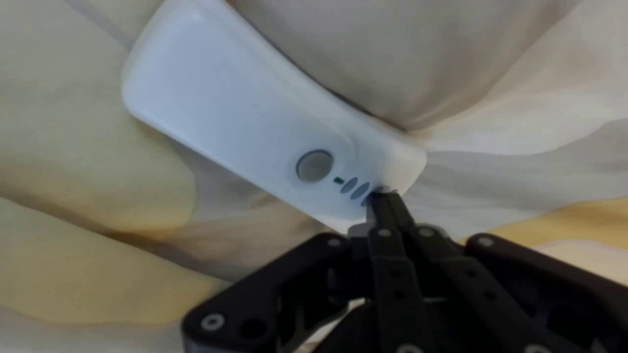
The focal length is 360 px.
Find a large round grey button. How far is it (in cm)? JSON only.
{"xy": [314, 166], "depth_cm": 13.3}
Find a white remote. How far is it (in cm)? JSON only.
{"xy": [235, 108], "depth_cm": 11.3}
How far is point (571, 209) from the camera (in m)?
0.18
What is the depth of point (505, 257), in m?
0.11
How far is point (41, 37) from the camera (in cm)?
10.3
